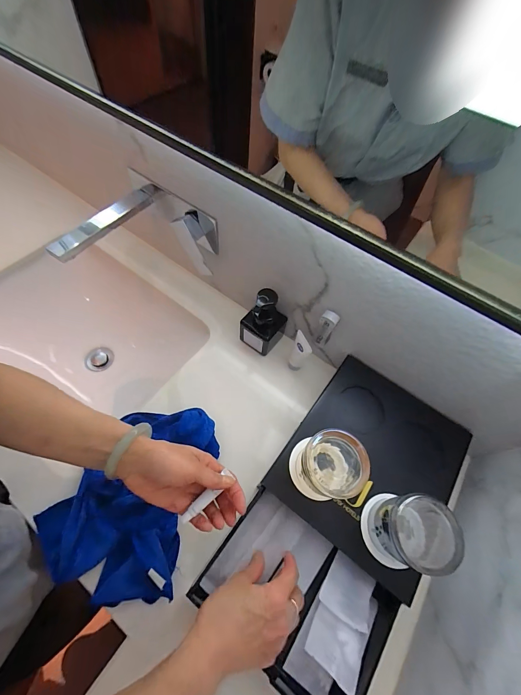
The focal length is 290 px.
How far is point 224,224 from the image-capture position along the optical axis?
1.636ft

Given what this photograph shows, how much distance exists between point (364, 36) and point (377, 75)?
5.8 centimetres

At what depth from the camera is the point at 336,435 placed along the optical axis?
365 mm

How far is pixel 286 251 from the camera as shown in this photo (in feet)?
1.516

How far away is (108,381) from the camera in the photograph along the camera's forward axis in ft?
2.378

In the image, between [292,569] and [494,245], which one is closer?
[292,569]

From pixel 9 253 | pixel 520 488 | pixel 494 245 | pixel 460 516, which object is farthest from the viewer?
pixel 9 253

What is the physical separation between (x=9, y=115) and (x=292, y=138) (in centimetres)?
70.1

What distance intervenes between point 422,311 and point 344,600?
0.382 metres

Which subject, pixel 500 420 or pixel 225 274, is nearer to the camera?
pixel 500 420

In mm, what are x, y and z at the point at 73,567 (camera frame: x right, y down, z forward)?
(-254, 299, 399)

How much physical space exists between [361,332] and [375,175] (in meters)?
0.407

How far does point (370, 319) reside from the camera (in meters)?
0.437

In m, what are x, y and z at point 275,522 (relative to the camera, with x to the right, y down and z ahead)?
(0.022, 0.253, 0.426)

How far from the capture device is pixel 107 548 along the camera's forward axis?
0.406 meters

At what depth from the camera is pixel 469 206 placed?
1.996 feet

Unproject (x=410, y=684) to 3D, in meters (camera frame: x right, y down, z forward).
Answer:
(0.183, 0.409, 0.357)

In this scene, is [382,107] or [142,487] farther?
[382,107]

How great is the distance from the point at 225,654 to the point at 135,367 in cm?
57.2

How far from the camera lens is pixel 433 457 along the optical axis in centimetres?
44.9

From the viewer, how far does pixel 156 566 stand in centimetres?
38.3

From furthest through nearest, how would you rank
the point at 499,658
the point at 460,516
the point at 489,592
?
the point at 460,516
the point at 489,592
the point at 499,658

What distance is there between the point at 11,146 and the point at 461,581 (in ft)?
4.449
